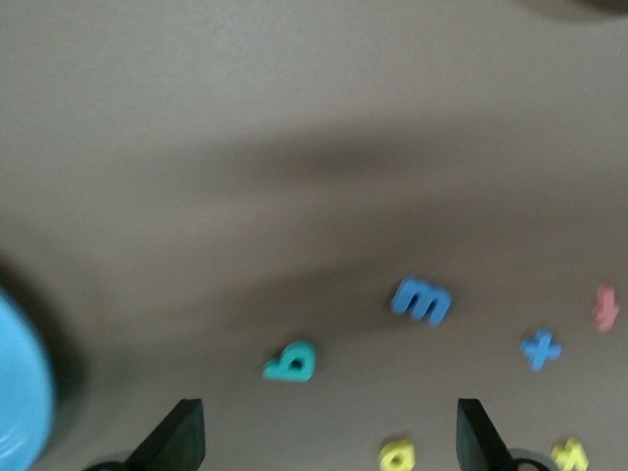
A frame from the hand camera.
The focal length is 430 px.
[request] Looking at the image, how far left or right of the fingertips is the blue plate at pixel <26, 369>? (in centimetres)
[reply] Left by 19.0 cm.
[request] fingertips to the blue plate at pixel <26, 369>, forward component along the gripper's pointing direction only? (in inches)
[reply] 3.6 in.
